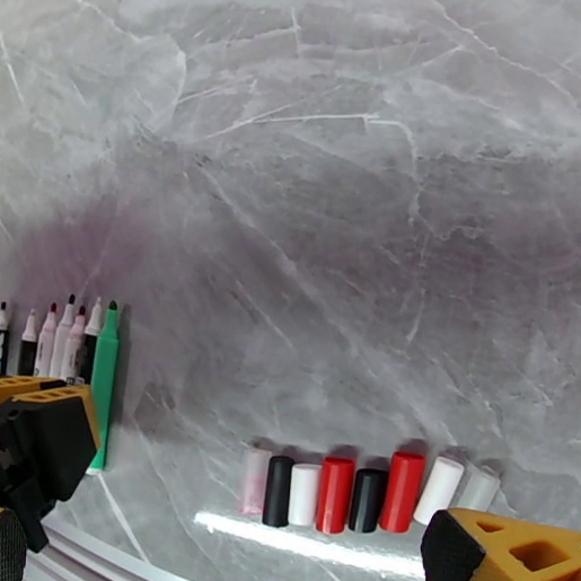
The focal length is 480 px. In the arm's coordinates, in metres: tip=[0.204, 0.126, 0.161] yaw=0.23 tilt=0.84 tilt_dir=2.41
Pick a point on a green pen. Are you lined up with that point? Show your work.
Green pen: at (106, 345)
Where the gripper would land if lowered straight down: (392, 455)
Error right in the picture ≈ -0.188 m
Error up in the picture ≈ 0.065 m
Picture right, in the arm's axes = (cos(yaw), sin(yaw)) = (cos(0.23), sin(0.23)) = (0.974, 0.228)
Picture up, in the arm's axes = (-sin(yaw), cos(yaw)) = (-0.228, 0.974)
Move = error right × picture right + error up × picture up = -0.188 × (0.974, 0.228) + 0.065 × (-0.228, 0.974) = (-0.198, 0.020) m
Target = tip + move = (0.204, 0.126) + (-0.198, 0.020) = (0.006, 0.146) m
Distance to move = √((-0.198)² + 0.020²) = 0.199 m
Lined up (within 0.02 m)? 0.199 ≥ 0.02, so no
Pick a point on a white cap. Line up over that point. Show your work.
White cap: at (445, 477)
Where the gripper would land if lowered straight down: (392, 455)
Error right in the picture ≈ 0.027 m
Error up in the picture ≈ -0.011 m
Picture right, in the arm's axes = (cos(yaw), sin(yaw)) = (cos(0.23), sin(0.23)) = (0.974, 0.228)
Picture up, in the arm's axes = (-sin(yaw), cos(yaw)) = (-0.228, 0.974)
Move = error right × picture right + error up × picture up = 0.027 × (0.974, 0.228) + (-0.011) × (-0.228, 0.974) = (0.029, -0.005) m
Target = tip + move = (0.204, 0.126) + (0.029, -0.005) = (0.233, 0.121) m
Distance to move = √(0.029² + (-0.005)²) = 0.029 m
Lined up to begin with (within 0.02 m)? 0.029 ≥ 0.02, so no
